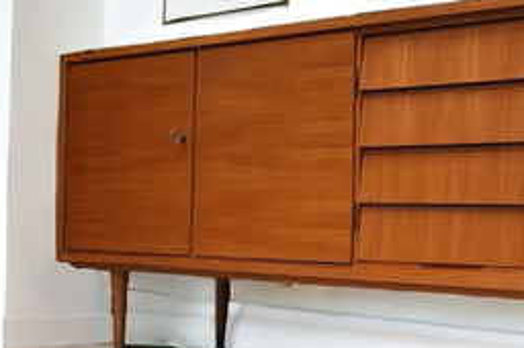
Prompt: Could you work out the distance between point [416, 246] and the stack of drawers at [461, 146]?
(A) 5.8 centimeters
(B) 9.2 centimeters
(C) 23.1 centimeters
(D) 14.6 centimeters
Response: (C) 23.1 centimeters

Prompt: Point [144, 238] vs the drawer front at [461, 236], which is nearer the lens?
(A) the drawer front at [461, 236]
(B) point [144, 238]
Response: (A) the drawer front at [461, 236]

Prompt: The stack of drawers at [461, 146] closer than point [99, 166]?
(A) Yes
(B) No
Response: (A) Yes

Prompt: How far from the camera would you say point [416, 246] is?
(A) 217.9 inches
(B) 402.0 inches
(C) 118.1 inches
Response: (C) 118.1 inches

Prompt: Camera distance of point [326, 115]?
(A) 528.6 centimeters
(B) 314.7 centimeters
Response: (B) 314.7 centimeters

